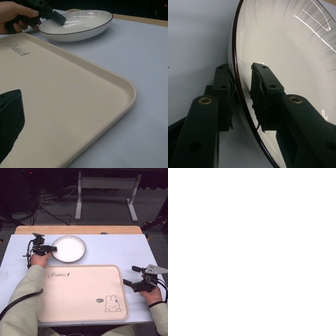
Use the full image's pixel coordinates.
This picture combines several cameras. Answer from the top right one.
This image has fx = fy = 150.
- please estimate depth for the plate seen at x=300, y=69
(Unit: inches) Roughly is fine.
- 7in
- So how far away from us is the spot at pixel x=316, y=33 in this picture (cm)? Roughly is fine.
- 19cm
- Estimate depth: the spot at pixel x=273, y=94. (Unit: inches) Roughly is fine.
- 3in
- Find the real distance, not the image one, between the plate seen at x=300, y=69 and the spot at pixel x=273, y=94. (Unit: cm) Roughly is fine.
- 12cm
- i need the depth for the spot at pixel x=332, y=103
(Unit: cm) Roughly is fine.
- 19cm
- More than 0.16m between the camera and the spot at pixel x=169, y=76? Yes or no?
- no
